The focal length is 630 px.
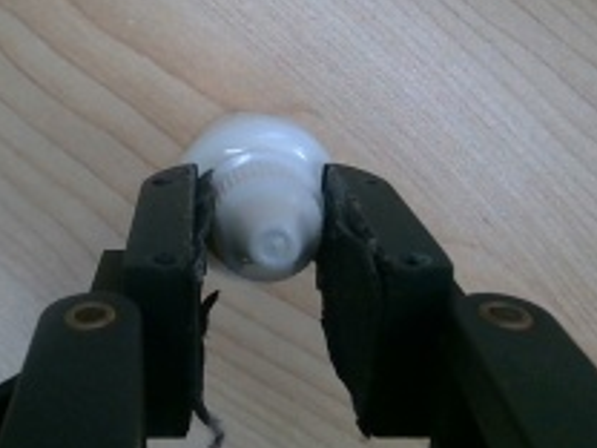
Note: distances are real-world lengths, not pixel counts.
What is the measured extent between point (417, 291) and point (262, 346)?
95mm

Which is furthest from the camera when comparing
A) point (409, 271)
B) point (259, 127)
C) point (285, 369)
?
point (285, 369)

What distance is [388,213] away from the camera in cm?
9.3

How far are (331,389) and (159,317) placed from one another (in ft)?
0.342

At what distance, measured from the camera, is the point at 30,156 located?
0.151 meters

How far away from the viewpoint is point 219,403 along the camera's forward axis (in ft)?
0.559

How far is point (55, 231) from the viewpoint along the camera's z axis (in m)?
0.156

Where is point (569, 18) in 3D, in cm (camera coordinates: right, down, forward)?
(6.6, -5.1, 16.0)

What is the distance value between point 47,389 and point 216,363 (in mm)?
112

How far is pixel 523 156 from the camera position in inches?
6.53

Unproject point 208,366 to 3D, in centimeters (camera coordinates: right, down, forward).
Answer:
(-2.5, 3.8, 16.8)

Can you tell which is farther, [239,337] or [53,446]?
[239,337]

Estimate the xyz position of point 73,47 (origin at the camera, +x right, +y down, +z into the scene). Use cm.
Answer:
(-5.6, -4.4, 14.7)

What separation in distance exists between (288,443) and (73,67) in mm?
115

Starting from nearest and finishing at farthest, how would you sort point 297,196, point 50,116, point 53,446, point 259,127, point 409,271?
point 53,446 → point 409,271 → point 297,196 → point 259,127 → point 50,116

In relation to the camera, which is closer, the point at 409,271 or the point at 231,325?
the point at 409,271

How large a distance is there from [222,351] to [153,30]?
0.280 feet

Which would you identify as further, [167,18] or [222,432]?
[222,432]

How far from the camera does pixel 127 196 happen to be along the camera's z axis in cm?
15.6

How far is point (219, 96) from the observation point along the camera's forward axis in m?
0.154

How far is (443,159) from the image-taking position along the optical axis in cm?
16.4

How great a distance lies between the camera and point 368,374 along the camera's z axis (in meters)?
0.083

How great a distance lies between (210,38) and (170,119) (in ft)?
0.073
